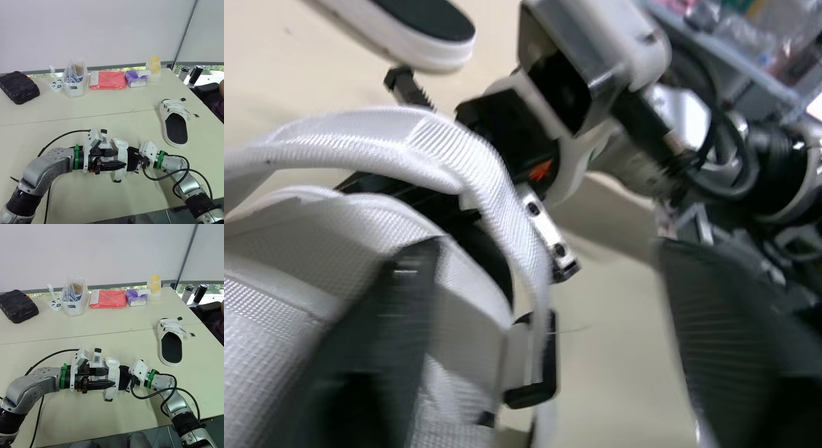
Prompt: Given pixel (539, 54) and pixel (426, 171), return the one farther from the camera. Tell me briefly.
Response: It would be pixel (539, 54).

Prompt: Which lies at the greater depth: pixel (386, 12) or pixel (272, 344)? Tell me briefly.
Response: Farther: pixel (386, 12)

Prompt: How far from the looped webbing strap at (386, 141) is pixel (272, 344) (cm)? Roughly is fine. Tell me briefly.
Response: Somewhere around 5 cm.

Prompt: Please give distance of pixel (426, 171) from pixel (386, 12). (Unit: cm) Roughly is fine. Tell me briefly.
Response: roughly 24 cm

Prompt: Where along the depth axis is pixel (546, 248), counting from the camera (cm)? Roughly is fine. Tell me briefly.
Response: Somewhere near 17 cm.

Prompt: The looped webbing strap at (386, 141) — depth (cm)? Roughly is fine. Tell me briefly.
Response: Depth: 9 cm.

